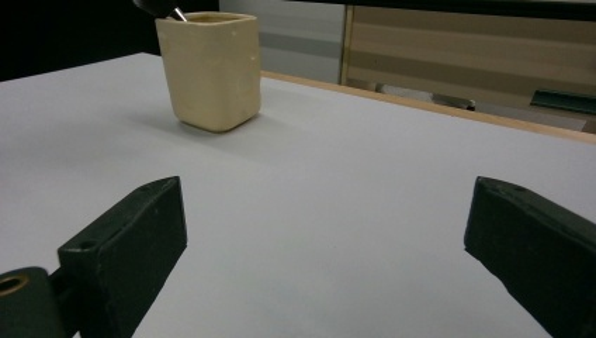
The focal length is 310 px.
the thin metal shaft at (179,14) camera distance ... 30.4 centimetres
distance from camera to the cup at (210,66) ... 28.6 centimetres
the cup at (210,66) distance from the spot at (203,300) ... 20.9 centimetres
